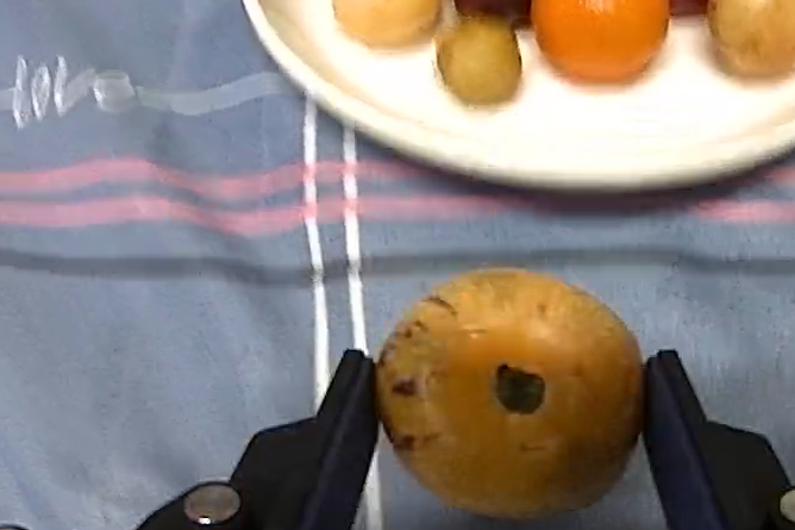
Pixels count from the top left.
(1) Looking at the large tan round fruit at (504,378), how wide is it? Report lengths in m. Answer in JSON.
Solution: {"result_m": 0.043}
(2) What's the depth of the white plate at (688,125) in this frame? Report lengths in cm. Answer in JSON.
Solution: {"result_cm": 23.9}
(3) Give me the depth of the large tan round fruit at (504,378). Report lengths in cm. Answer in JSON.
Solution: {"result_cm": 11.2}
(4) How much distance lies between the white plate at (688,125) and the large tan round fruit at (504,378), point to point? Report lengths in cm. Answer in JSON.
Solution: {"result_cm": 15.0}
